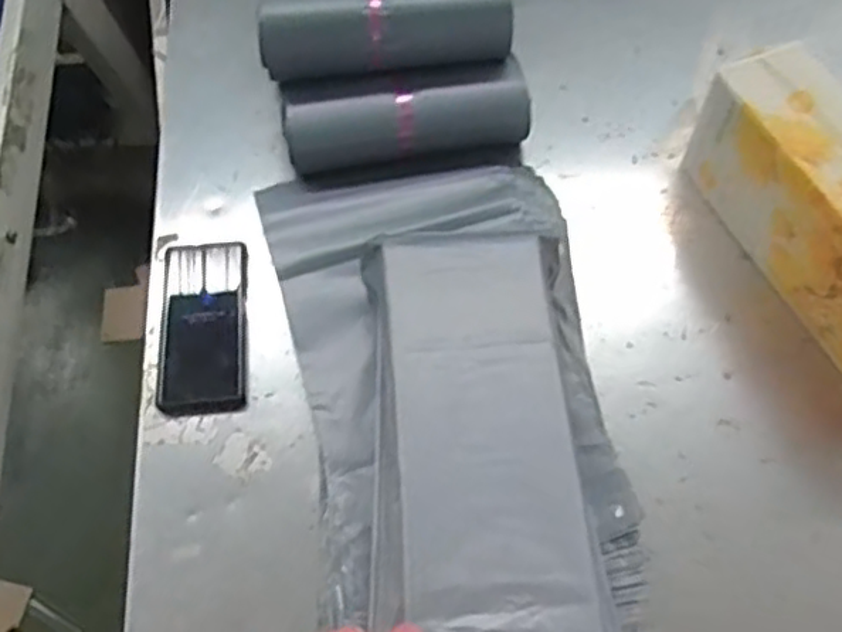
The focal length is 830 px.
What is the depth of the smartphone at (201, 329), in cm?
74.0
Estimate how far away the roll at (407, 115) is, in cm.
80.2
